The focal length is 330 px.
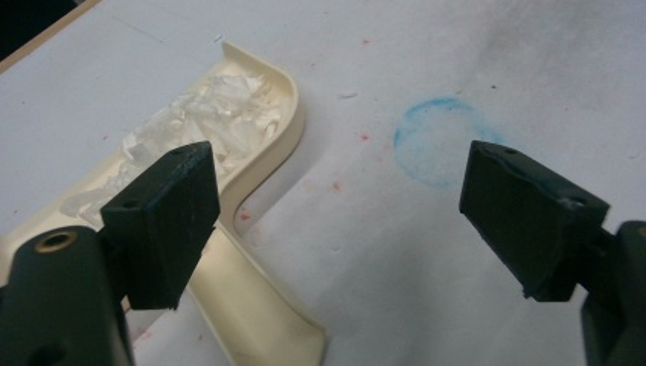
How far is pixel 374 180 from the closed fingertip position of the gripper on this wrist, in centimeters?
4.4

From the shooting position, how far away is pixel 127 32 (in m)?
0.289

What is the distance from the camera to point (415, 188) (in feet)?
0.462

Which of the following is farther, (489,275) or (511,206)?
(489,275)

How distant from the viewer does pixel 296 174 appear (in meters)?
0.161

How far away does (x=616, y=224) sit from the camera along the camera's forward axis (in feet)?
0.373

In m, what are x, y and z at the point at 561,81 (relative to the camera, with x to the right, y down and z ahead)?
(0.107, -0.046, 0.148)

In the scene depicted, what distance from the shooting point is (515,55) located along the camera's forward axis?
0.531 ft

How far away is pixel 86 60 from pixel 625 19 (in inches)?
14.68

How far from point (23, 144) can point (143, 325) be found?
198 mm

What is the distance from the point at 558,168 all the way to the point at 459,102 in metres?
0.051

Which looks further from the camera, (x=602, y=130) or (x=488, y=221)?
(x=602, y=130)

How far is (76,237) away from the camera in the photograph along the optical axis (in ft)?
0.223

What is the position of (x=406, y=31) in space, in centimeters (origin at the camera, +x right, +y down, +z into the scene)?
(4.8, -8.9, 19.3)

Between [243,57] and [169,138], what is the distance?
73 millimetres

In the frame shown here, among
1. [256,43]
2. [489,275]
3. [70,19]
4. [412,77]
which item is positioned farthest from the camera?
[70,19]

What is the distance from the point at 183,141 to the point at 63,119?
0.158 m

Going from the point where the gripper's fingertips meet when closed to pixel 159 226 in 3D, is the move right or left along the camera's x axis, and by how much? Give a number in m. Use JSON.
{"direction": "left", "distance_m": 0.040}

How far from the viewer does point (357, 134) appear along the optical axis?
0.536 ft

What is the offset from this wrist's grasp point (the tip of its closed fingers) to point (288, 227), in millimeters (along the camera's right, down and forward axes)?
(-20, 24, 39)

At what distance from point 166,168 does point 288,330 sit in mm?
76

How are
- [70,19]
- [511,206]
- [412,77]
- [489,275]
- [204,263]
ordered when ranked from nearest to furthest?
1. [511,206]
2. [489,275]
3. [204,263]
4. [412,77]
5. [70,19]

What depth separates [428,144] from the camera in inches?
5.90

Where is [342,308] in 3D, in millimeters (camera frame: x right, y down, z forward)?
(7, 47, 124)

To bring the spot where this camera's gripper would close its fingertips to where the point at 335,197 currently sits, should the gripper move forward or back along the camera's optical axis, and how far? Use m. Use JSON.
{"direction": "forward", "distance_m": 0.041}

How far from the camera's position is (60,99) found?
261 mm
